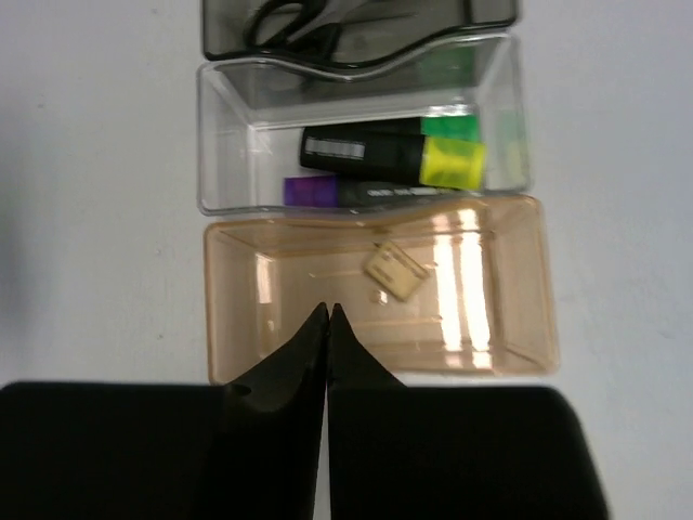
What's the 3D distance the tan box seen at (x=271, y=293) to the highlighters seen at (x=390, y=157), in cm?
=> about 11.0 cm
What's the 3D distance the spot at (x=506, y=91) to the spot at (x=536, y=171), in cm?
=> about 6.1 cm
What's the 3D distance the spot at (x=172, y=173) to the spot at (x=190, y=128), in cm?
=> about 3.3 cm
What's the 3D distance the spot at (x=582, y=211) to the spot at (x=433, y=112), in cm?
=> about 10.9 cm
